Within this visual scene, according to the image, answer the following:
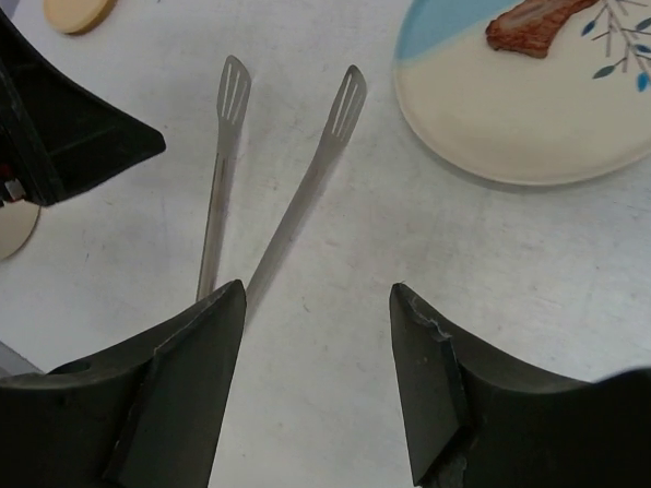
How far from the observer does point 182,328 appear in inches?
3.97

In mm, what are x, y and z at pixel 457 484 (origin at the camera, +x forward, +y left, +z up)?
(74, -23, -43)

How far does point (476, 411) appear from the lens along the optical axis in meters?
0.061

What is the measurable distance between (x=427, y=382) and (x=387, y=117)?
0.276 m

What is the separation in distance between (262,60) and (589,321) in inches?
13.35

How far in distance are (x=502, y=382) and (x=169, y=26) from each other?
50.3 cm

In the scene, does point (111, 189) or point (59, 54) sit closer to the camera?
point (111, 189)

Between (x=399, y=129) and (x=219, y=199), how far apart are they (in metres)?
0.167

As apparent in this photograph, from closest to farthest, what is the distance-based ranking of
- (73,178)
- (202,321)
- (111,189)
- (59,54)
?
(202,321) < (73,178) < (111,189) < (59,54)

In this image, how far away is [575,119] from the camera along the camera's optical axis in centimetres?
27.4

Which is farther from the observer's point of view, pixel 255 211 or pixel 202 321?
pixel 255 211

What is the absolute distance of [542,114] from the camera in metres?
0.283

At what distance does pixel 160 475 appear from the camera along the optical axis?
0.265ft

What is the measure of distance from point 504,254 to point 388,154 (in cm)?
11.4

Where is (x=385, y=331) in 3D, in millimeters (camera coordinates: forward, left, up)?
(300, -42, -61)

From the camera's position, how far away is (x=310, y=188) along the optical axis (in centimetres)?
34.7

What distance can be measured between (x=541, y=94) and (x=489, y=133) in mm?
42

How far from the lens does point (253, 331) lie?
0.339 m

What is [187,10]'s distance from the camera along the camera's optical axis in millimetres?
451

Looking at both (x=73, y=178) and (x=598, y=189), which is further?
(x=598, y=189)

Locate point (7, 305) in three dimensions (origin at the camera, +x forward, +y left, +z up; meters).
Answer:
(0.458, 0.340, -0.065)

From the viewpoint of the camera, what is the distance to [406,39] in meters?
0.334

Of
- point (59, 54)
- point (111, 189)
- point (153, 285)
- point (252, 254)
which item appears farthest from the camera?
point (59, 54)
